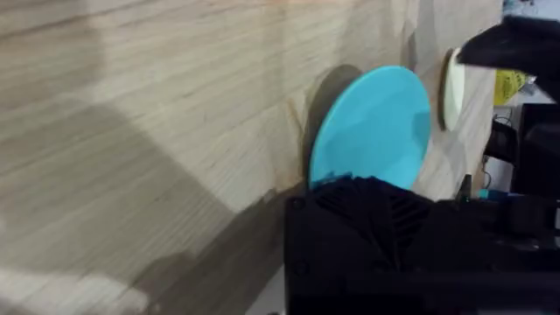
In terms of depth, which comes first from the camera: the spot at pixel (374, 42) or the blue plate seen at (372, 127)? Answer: The blue plate seen at (372, 127)
